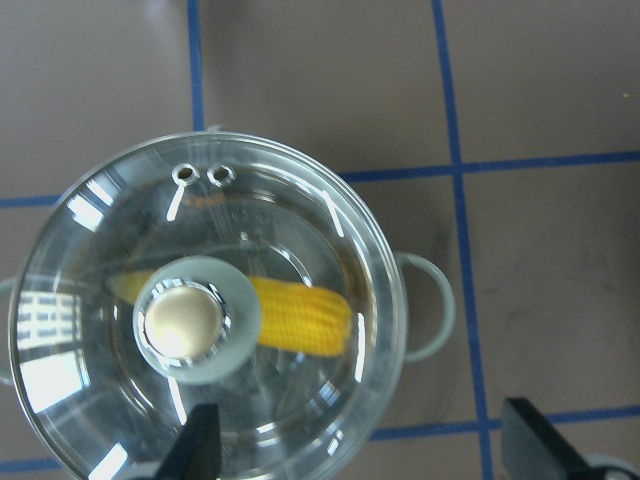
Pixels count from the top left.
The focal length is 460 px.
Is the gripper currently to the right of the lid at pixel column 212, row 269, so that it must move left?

Yes

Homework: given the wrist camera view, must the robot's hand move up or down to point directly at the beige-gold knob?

Up

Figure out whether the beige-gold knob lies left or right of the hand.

Left

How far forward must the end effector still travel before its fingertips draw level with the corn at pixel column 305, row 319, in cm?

16.1 cm

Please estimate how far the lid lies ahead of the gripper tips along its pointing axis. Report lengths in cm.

8.8 cm

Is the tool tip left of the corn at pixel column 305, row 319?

No

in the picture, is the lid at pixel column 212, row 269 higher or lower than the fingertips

Higher

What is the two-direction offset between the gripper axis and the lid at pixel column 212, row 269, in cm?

Left: 7.0 cm, then up: 3.5 cm

